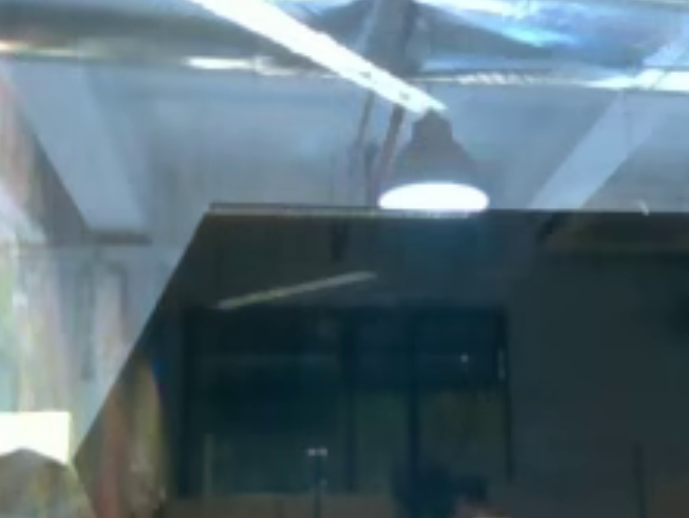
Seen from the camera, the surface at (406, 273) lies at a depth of 34.6 inches.
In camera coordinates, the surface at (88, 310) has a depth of 33.5 inches.
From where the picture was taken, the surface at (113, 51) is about 35.8 inches away.
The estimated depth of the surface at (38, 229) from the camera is 34.0 inches.
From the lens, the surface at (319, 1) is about 36.8 inches away.
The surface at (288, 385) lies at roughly 33.3 inches from the camera.
